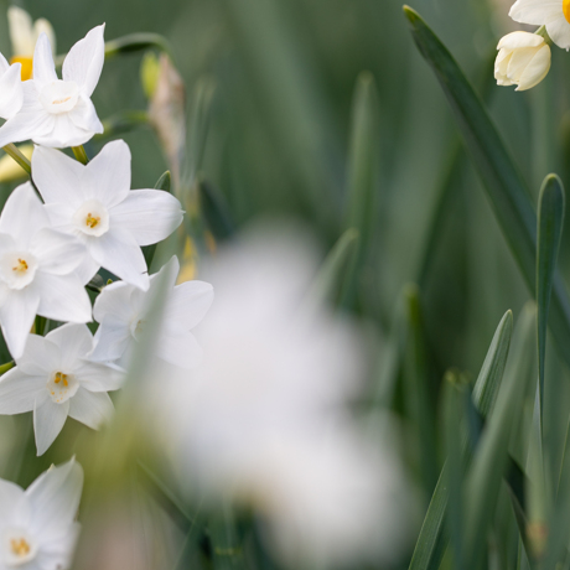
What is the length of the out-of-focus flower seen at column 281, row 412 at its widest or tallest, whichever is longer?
6.7 centimetres
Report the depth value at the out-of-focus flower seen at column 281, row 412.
21.4 centimetres
